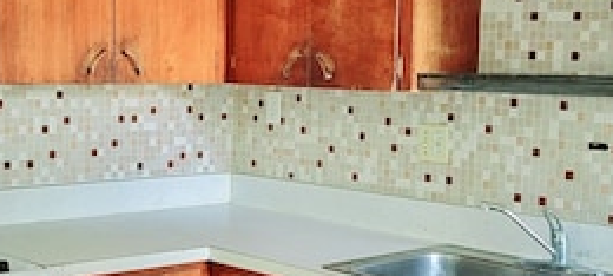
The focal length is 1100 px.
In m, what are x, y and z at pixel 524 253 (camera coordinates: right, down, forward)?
(0.56, 0.30, 2.84)

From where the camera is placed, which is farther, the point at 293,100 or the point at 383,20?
the point at 293,100

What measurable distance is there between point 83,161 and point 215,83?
48cm

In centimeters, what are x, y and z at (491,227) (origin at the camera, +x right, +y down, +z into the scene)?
(49, 24, 292)

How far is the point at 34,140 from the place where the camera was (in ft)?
10.4

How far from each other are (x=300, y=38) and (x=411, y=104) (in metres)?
0.38

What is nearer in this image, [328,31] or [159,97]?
[328,31]

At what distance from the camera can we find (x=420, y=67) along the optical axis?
282 centimetres

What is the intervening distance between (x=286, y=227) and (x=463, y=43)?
29.0 inches

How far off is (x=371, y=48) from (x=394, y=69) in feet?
0.29

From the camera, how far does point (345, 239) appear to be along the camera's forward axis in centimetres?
303

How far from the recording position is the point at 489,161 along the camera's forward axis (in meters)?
2.96

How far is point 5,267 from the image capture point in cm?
251

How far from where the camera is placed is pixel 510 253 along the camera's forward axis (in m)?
2.87

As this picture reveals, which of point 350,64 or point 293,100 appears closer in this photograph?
point 350,64

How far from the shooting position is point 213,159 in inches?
143

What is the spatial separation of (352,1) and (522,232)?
0.74 meters

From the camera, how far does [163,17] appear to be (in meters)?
3.08

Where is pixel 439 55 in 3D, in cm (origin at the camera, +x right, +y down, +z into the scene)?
(34, -21, 288)

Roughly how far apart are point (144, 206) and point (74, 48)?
2.30 ft

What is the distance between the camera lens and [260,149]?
11.8 ft
